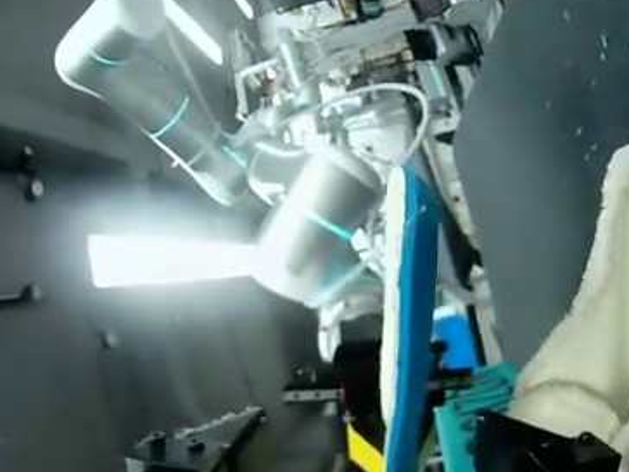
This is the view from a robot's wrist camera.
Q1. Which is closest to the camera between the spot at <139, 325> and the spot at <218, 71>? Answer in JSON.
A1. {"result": "spot at <139, 325>"}

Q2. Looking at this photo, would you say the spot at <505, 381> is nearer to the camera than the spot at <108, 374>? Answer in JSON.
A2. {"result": true}

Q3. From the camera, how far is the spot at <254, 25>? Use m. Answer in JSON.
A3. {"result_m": 5.35}

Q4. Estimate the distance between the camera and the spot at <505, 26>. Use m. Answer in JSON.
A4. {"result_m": 0.25}

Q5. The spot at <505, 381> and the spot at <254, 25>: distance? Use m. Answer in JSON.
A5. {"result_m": 6.31}

